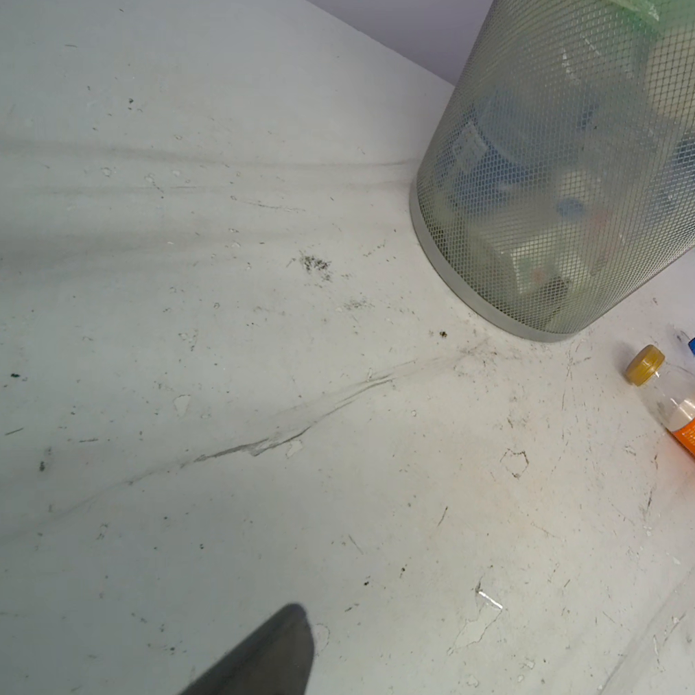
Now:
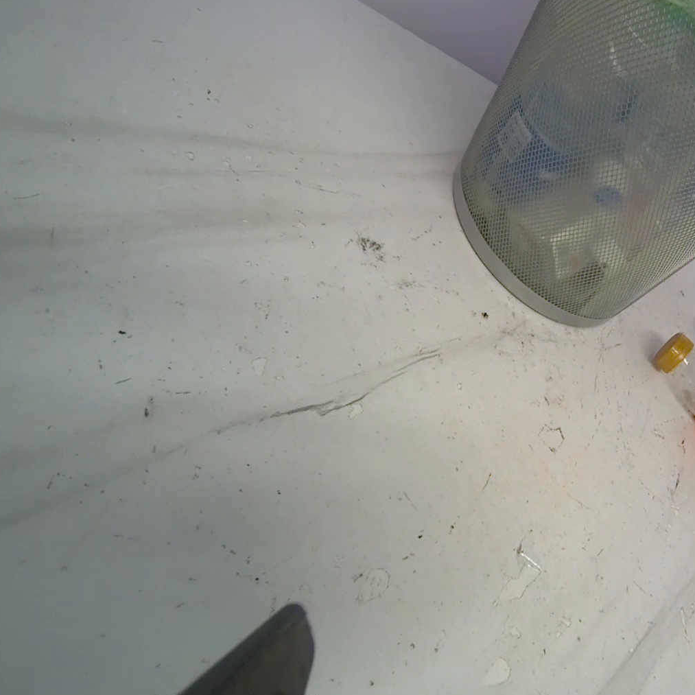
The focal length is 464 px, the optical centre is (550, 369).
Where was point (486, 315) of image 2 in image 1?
[444, 334]
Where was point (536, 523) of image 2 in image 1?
[497, 557]
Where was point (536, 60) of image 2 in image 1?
[488, 66]
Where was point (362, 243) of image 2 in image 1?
[306, 262]
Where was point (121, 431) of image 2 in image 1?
[9, 490]
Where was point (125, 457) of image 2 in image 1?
[13, 521]
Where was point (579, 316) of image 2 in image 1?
[544, 332]
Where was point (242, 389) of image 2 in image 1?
[161, 432]
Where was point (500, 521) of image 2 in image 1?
[457, 559]
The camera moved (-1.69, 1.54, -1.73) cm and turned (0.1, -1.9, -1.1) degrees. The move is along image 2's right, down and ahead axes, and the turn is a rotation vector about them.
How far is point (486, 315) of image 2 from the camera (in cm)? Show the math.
Same point in image 1: (444, 334)
Lens distortion: small
Without the rotation = (444, 334) rotated by (-0.1, 1.9, 1.1) degrees = (461, 333)
Parallax in x = 461 - 486 = -25 px
Pixels from centre = 461 - 550 = -89 px
Depth = (focal length * move right - pixels from centre * move ahead) / parallax = (464 * (-1.69) - (-89) * (-1.73)) / (-25) = (-784.16 - 153.97) / (-25) = -938.13 / (-25) = 37.5 cm
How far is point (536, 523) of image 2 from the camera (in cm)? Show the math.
Same point in image 1: (497, 557)
Lens distortion: small, but non-square pixels can throw off triangulation
Depth by eye ~ 32.3 cm
